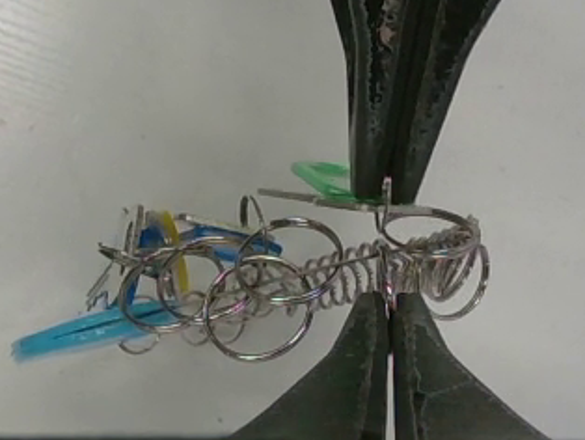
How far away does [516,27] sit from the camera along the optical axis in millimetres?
374

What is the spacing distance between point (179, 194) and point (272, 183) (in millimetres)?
40

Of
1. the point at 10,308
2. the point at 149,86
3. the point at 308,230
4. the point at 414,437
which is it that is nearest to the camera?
the point at 414,437

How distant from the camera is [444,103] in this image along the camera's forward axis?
12.5 centimetres

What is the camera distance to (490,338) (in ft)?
1.179

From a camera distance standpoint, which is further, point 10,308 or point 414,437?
point 10,308

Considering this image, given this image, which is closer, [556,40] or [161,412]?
[161,412]

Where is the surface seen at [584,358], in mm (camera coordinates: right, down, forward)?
(160, 76, 380)

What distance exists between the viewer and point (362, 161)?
0.452ft

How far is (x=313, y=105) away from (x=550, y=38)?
14.8 cm

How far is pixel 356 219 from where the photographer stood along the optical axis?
33.6 centimetres

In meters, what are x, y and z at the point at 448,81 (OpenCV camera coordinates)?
(0.026, -0.023, 0.121)

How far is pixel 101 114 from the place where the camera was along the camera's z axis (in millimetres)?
299

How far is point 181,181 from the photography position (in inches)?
12.14

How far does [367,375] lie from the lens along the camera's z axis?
97 mm

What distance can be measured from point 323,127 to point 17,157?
4.91 inches

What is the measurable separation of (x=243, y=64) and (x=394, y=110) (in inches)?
7.96

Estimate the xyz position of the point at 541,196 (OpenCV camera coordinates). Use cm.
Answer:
(13.3, -1.3, 37.4)

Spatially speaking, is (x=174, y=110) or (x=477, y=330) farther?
(x=477, y=330)

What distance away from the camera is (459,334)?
1.156ft

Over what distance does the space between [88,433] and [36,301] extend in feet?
0.179

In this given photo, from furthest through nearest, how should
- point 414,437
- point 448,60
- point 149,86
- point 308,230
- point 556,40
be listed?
point 556,40 > point 308,230 > point 149,86 > point 448,60 > point 414,437
